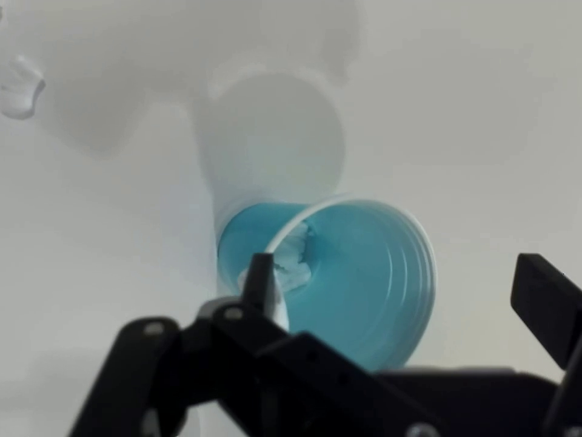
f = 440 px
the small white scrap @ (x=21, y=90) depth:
22.2 cm
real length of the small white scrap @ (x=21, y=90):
2.9 cm
